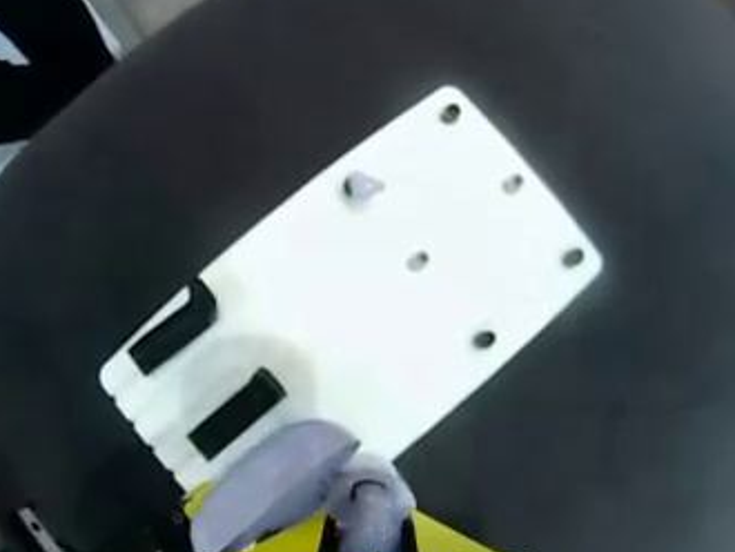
Estimate how far from the lens point (x=388, y=352) is. (in mm)
268
From point (x=493, y=132), how far is point (x=234, y=355) in mm?
212
How far from the camera would you say point (x=586, y=54) is in mm?
310
How far does the camera sit from point (x=339, y=363) in mm?
266
Need depth of point (x=439, y=96) from the camera. (in mm)
296
Looking at this photo, what's the depth of point (x=234, y=355) in mm?
264
